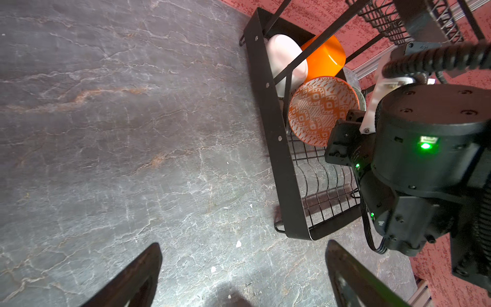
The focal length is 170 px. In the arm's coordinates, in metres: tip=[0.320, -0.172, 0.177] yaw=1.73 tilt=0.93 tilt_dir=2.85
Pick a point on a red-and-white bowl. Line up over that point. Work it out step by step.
Red-and-white bowl: at (318, 109)
Spot straight below the gripper: (177, 232)
Error right in the picture ≈ 0.228 m
Error up in the picture ≈ 0.208 m
Picture right, in the arm's axes = (cos(yaw), sin(yaw)) = (cos(1.73), sin(1.73)) = (-0.159, 0.987)
Picture up, in the arm's axes = (-sin(yaw), cos(yaw)) = (-0.987, -0.159)
Move = error right × picture right + error up × picture up = 0.228 × (-0.159, 0.987) + 0.208 × (-0.987, -0.159) = (-0.242, 0.192) m
Target = tip + move = (0.320, -0.172) + (-0.242, 0.192) = (0.078, 0.020) m
Distance to move = √((-0.242)² + 0.192²) = 0.309 m
Lined up before moving (within 0.02 m)? 0.309 ≥ 0.02, so no
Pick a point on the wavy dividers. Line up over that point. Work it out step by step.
Wavy dividers: at (326, 186)
Spot straight below the gripper: (177, 232)
Error right in the picture ≈ 0.336 m
Error up in the picture ≈ 0.085 m
Picture right, in the arm's axes = (cos(yaw), sin(yaw)) = (cos(1.73), sin(1.73)) = (-0.159, 0.987)
Picture up, in the arm's axes = (-sin(yaw), cos(yaw)) = (-0.987, -0.159)
Move = error right × picture right + error up × picture up = 0.336 × (-0.159, 0.987) + 0.085 × (-0.987, -0.159) = (-0.137, 0.318) m
Target = tip + move = (0.320, -0.172) + (-0.137, 0.318) = (0.183, 0.146) m
Distance to move = √((-0.137)² + 0.318²) = 0.346 m
Lined up before moving (within 0.02 m)? 0.346 ≥ 0.02, so no
